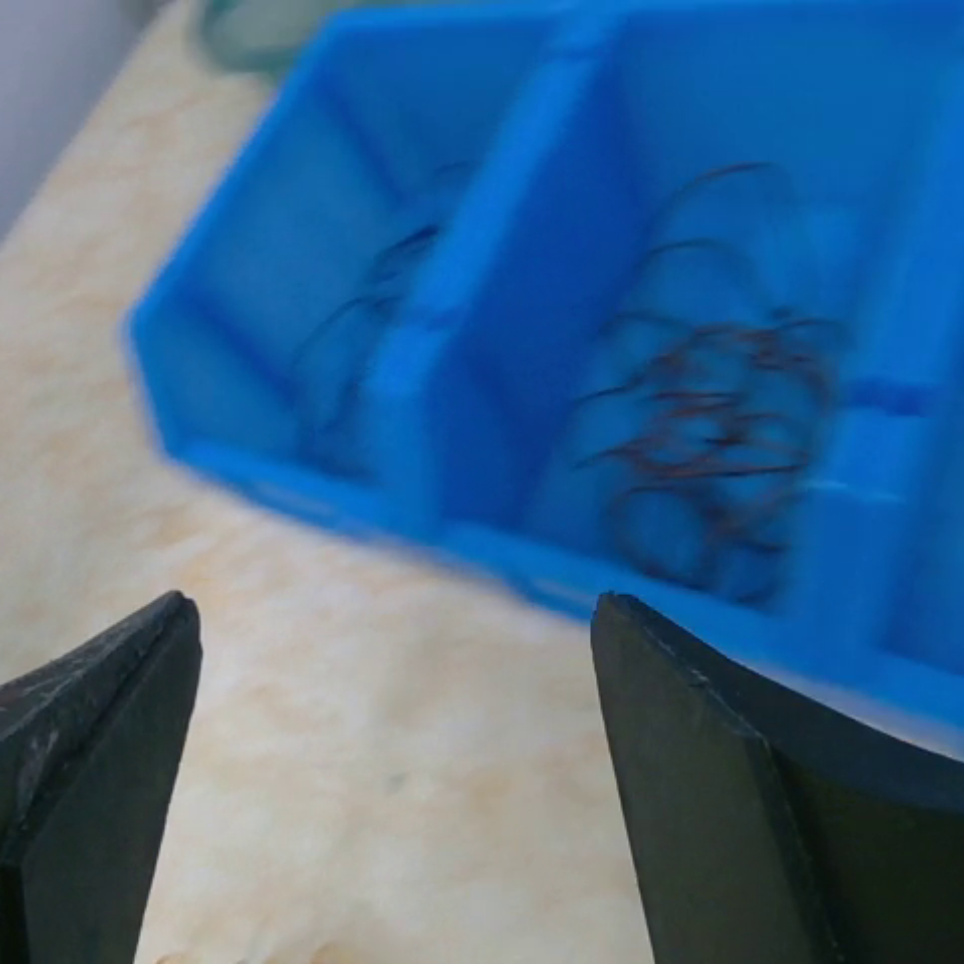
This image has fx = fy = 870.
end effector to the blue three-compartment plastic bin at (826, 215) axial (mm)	265
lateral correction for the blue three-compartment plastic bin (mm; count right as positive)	188
